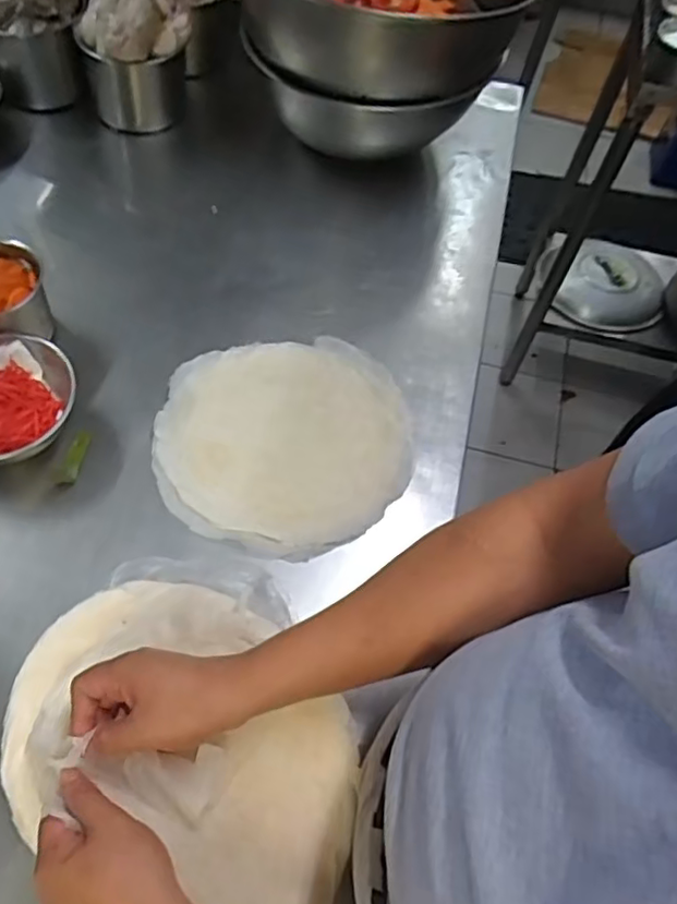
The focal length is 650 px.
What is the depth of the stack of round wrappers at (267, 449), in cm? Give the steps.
Endpoints: (151, 449), (414, 449)
Actual size: about 28.3 cm
Size in pixels = 414 - 151 = 263 px
Depth = focal length * actual size / size in pixels = 650 * 28.3 / 263 = 69.9 cm
